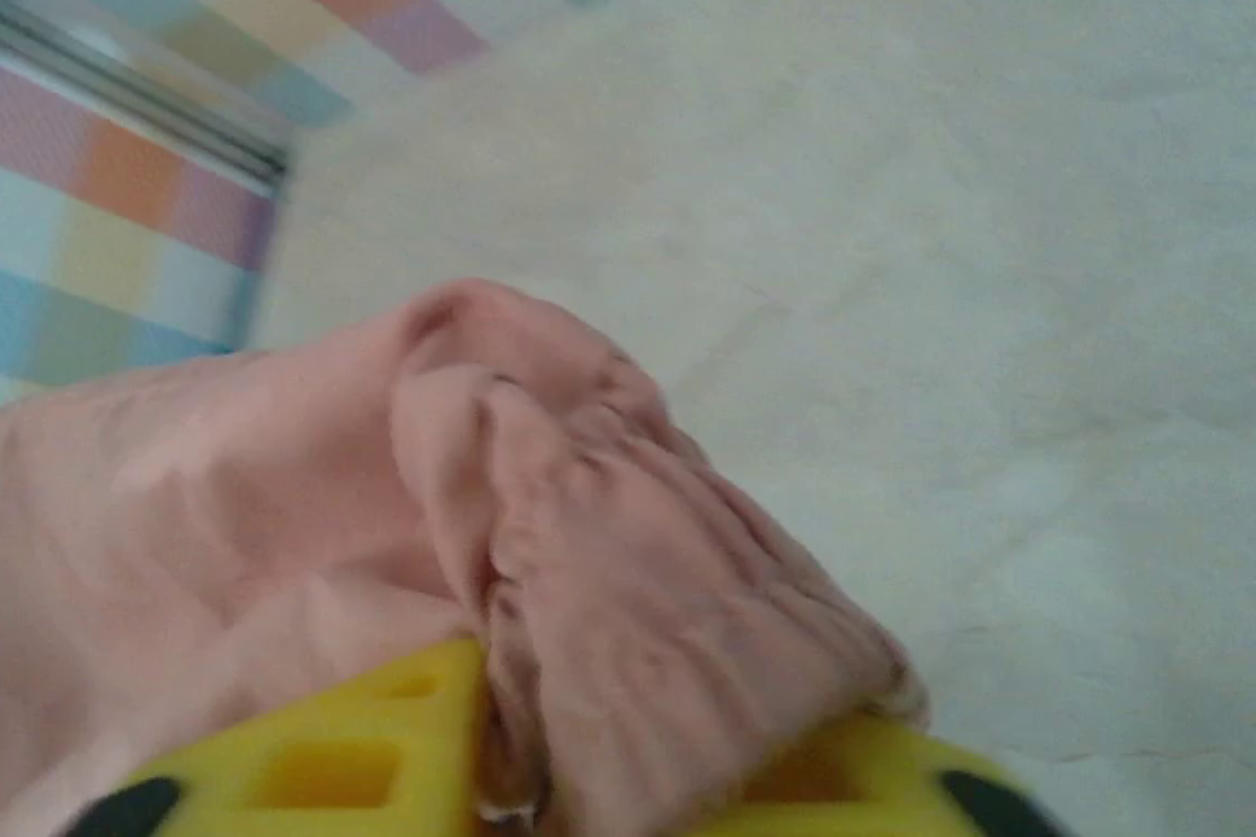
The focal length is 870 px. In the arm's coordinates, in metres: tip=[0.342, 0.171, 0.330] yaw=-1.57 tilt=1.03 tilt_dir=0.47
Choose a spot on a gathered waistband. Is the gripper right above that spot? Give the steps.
Gathered waistband: pixel (684, 600)
Where the gripper would land: (1071, 718)
Offset right in the image ≈ 0.023 m (measured parallel to the ground, though from here the point appears left of the landing spot)
Offset up in the image ≈ 0.005 m
Image right, in the arm's axes = (cos(yaw), sin(yaw)) = (cos(-1.57), sin(-1.57)) = (0.001, -1.000)
Image up, in the arm's axes = (-sin(yaw), cos(yaw)) = (1.000, 0.001)
Move = offset right * image right + offset up * image up = 0.023 * (0.001, -1.000) + 0.005 * (1.000, 0.001) = (0.005, -0.023) m
Target = tip + move = (0.342, 0.171) + (0.005, -0.023) = (0.347, 0.148) m
Length of the move = sqrt(0.005^2 + (-0.023)^2) = 0.024 m
Lined up (within 0.02 m)? 0.024 >= 0.02, so no
